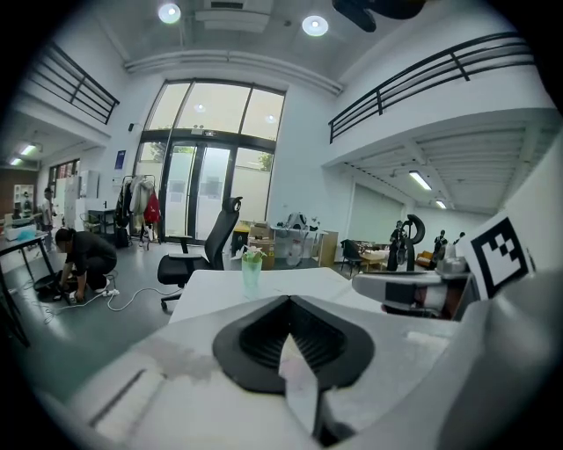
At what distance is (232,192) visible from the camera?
114.11 inches

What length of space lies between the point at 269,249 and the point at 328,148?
266.6 centimetres

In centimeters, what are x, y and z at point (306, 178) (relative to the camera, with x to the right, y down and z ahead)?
(52.9, -113.7, 299.0)

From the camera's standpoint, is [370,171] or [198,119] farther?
[370,171]

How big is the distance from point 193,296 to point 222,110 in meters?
3.896

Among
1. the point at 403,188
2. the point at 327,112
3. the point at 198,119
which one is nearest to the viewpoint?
the point at 198,119

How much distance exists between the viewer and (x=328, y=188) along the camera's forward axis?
3169 mm

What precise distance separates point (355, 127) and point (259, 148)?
2.149 metres

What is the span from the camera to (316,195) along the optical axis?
10.227 ft

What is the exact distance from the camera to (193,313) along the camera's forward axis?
1.003 feet

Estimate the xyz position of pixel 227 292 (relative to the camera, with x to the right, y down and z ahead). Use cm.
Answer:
(-20.9, 24.1, 43.9)

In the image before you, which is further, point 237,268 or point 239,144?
point 239,144

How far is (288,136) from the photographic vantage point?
2725mm

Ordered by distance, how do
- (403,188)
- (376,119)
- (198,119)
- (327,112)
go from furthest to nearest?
1. (403,188)
2. (327,112)
3. (198,119)
4. (376,119)

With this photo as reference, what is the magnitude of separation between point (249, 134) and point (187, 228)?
266.7cm

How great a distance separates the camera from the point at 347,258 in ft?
10.387

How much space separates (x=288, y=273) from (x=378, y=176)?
4.236 metres

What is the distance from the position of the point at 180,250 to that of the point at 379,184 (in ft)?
18.754

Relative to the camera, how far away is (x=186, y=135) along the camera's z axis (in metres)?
2.316

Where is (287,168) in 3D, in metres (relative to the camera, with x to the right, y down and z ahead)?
(0.071, -1.332, 2.850)

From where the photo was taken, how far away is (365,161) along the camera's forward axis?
2.678 m

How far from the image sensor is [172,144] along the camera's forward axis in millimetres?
2307

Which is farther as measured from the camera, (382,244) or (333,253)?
(382,244)
